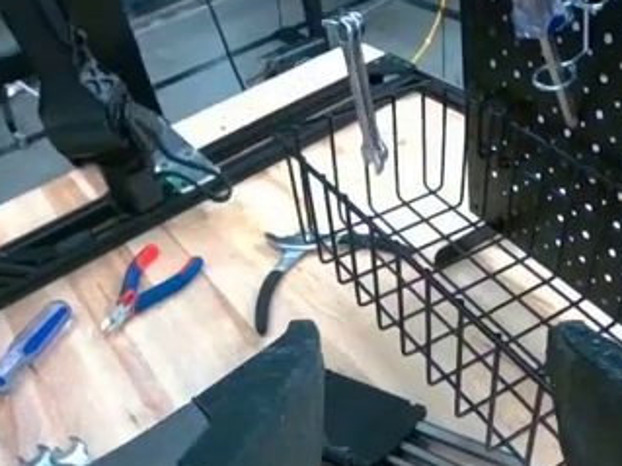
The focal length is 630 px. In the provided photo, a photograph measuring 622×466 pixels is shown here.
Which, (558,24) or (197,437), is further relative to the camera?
(558,24)

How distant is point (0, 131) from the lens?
274.8 centimetres

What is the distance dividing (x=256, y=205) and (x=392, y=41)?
2344mm

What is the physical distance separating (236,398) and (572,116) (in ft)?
1.250

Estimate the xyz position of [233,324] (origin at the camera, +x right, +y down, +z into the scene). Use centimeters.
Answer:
(-6.8, 8.2, 57.5)

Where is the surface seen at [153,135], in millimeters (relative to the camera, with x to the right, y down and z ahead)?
(-159, -99, 665)

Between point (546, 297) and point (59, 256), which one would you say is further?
point (59, 256)

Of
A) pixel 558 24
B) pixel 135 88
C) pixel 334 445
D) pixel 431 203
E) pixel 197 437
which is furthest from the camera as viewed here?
pixel 135 88

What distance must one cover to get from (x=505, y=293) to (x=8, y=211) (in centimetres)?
59.3

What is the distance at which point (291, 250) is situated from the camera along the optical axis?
0.627 meters

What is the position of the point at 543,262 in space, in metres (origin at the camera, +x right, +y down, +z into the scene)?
(0.190, 0.024, 0.497)

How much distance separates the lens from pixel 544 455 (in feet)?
1.367

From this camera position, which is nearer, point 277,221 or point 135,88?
point 277,221

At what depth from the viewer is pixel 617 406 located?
0.075 m

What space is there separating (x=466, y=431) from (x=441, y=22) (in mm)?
2665

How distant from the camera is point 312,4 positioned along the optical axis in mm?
2761

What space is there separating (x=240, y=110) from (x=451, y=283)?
0.445 meters

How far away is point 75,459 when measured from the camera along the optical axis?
50.2 cm

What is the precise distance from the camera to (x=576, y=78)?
1.247ft

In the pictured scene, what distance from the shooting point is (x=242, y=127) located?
80.9cm

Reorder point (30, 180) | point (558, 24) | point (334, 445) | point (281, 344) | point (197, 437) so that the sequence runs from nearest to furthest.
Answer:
1. point (197, 437)
2. point (281, 344)
3. point (558, 24)
4. point (334, 445)
5. point (30, 180)

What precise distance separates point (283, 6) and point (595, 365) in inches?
130.71

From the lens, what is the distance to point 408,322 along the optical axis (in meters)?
0.530
